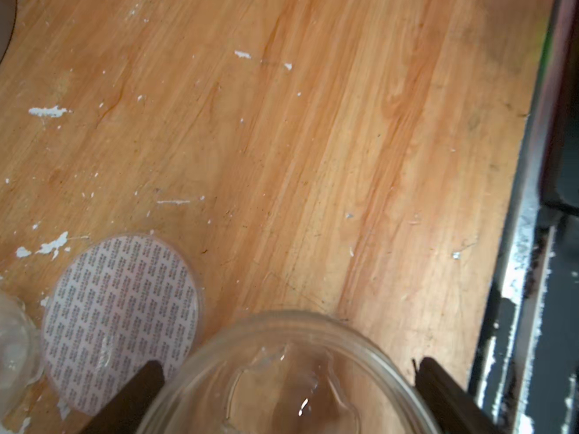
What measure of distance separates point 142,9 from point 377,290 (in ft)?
0.81

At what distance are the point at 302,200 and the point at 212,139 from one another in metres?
0.07

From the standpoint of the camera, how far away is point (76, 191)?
0.19m

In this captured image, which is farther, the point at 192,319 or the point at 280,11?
the point at 280,11

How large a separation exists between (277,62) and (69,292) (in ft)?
0.59

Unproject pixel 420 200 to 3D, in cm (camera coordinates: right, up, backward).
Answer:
(7.4, 0.9, -16.7)

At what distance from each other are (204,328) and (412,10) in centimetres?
23.1

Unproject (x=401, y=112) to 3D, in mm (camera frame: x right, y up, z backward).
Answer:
(69, 60, -181)

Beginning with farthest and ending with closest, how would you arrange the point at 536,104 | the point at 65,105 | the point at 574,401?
the point at 65,105 > the point at 536,104 > the point at 574,401

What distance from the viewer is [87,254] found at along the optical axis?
0.549 feet

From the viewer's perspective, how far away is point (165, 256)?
6.48 inches

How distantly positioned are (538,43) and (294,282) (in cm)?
20.7

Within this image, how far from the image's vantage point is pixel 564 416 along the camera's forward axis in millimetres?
139

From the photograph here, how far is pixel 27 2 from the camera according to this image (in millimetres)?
229

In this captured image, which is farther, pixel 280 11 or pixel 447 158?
pixel 280 11

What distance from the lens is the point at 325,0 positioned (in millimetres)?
205

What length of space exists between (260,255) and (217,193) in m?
0.04

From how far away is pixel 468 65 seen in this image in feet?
0.60

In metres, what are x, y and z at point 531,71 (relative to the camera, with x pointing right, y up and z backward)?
(0.149, 0.084, -0.180)

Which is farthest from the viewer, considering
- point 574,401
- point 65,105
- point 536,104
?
point 65,105

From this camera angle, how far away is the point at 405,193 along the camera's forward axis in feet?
0.55

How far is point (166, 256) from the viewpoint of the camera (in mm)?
164

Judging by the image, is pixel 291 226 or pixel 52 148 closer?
pixel 291 226
